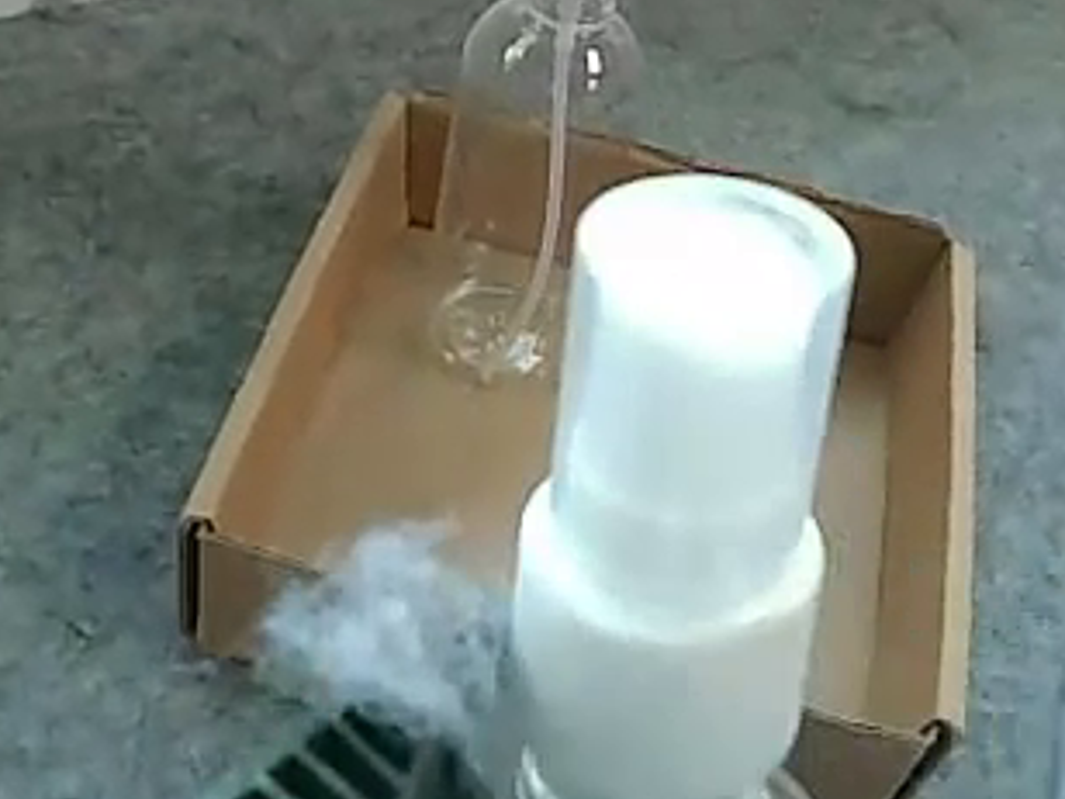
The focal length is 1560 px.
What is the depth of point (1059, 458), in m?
0.411
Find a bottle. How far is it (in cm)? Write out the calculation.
Location: (551, 57)
Edge pixels: (464, 44), (628, 98)
Span in pixels = √((628 - 464)² + (98 - 44)²) = 173 px
Physical span ≈ 3.9 cm
Depth = focal length · physical span / span in pixels = 1560 · 3.9 / 173 = 35.2 cm
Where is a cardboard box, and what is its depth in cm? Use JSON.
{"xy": [350, 434], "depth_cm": 37.5}
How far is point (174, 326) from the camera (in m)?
0.392
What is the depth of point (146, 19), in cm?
47.9
